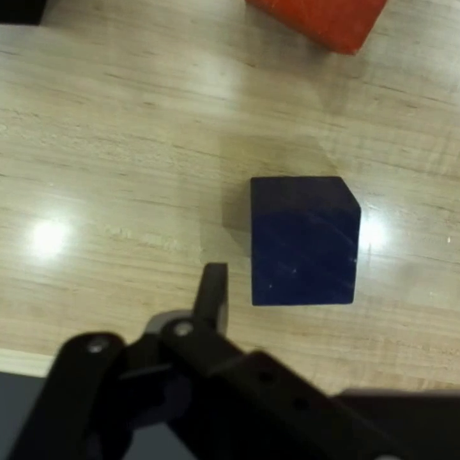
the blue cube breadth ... 2.0 inches
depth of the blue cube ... 8.7 inches
